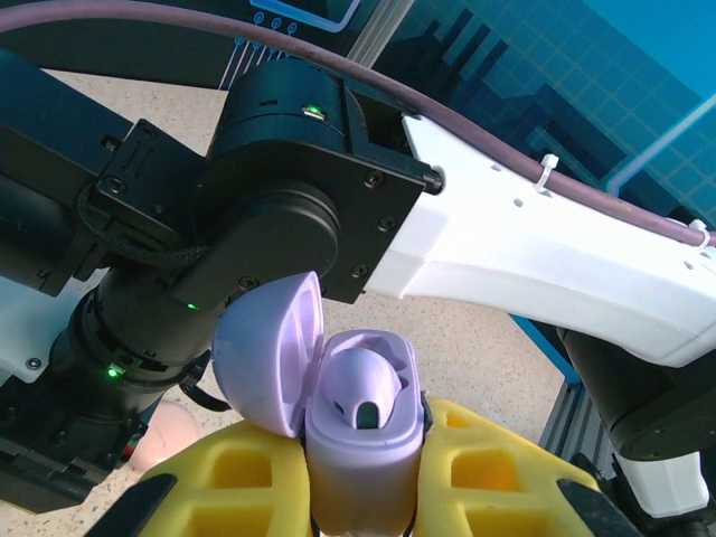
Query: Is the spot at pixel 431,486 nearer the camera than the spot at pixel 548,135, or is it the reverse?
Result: spot at pixel 431,486
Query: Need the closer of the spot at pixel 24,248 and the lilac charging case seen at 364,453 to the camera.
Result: lilac charging case seen at 364,453
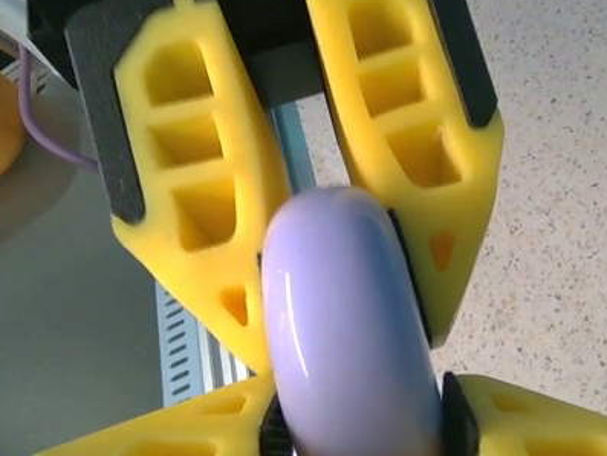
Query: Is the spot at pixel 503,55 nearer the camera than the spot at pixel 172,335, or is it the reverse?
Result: spot at pixel 503,55
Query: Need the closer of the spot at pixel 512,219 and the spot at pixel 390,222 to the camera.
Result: spot at pixel 390,222
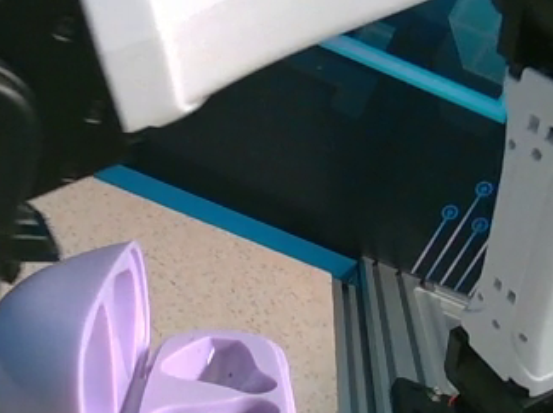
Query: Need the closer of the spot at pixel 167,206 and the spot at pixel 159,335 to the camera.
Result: spot at pixel 159,335
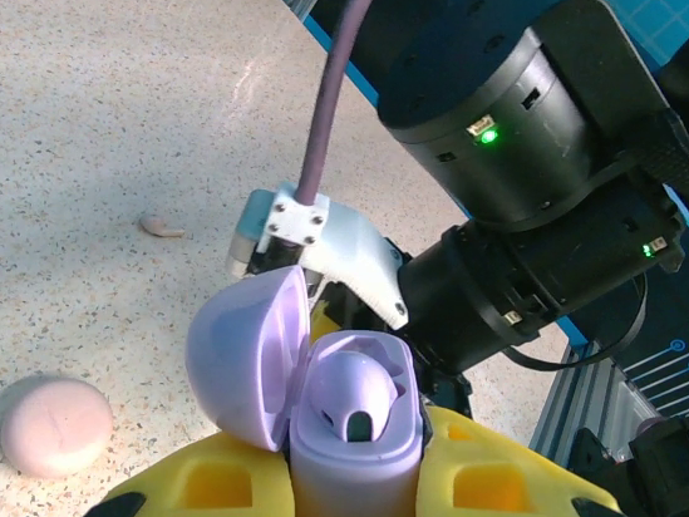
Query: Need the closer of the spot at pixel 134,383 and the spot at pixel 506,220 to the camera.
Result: spot at pixel 506,220
